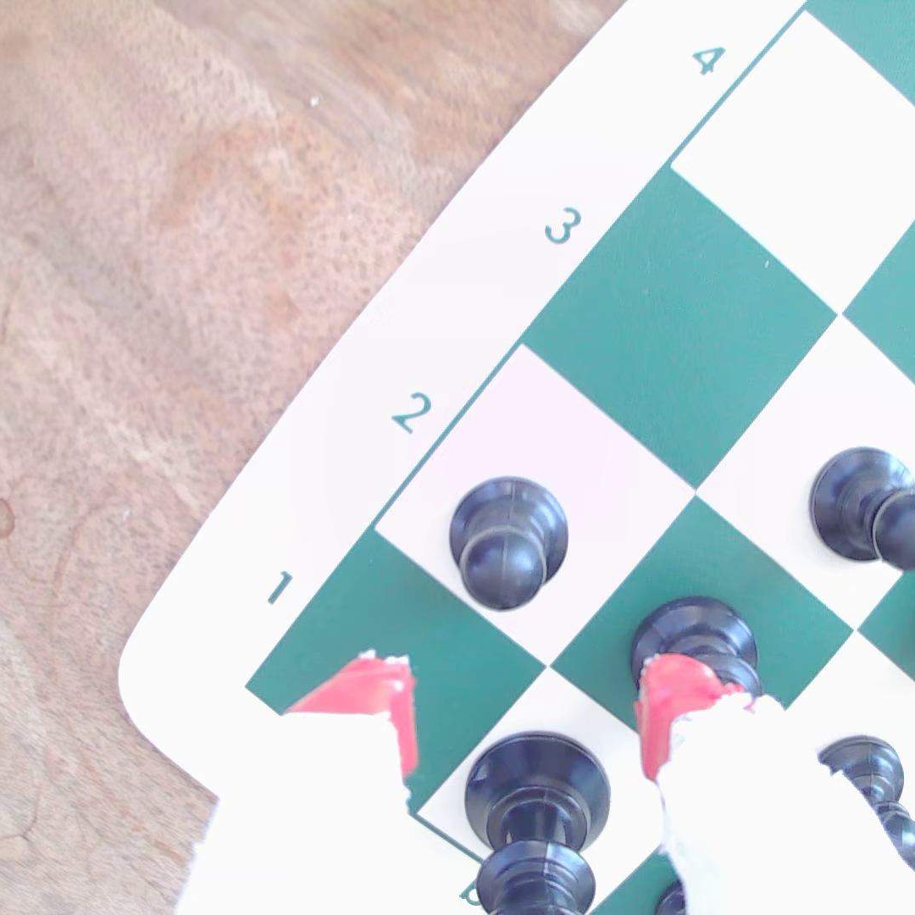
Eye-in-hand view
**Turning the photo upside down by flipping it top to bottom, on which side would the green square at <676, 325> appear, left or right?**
Right.

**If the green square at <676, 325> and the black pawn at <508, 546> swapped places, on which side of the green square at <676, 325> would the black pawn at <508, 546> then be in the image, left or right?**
Right.

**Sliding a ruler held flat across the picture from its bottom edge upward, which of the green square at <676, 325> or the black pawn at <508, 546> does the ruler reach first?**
The black pawn.

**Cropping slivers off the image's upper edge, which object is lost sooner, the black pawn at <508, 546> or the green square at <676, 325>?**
The green square.

